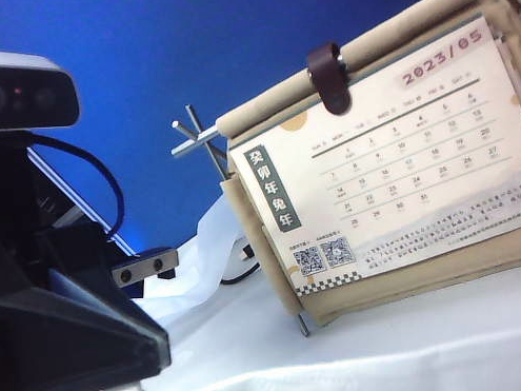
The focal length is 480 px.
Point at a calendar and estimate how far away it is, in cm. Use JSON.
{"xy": [429, 170], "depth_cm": 26.9}
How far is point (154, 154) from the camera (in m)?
0.511
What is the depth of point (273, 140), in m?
0.304
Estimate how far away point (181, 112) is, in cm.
48.9
